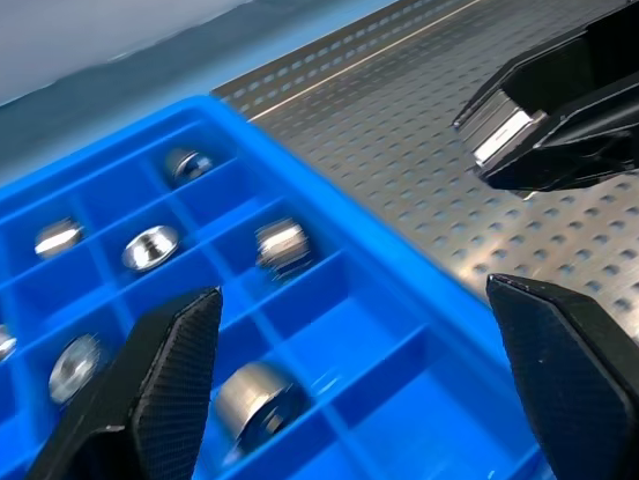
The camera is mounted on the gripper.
> Compare the depth of the point at (423,456) and the point at (524,347); which is closer to the camera?
The point at (524,347).
> How far does the camera sit from the point at (251,304), in centimetres?
About 24.1 cm.
> Which one is deeper in the image, the point at (324,219) or the point at (148,76)?
The point at (148,76).
> So how far away from us is the point at (317,329) in this picture, in centimetres?
About 24.0 cm.
> More than 30 cm between the camera and the point at (317,307)? Write 1 for yes and 0 for no.
0
> So how far is the point at (148,76) from the point at (317,307), in centimetres?
About 45.9 cm.
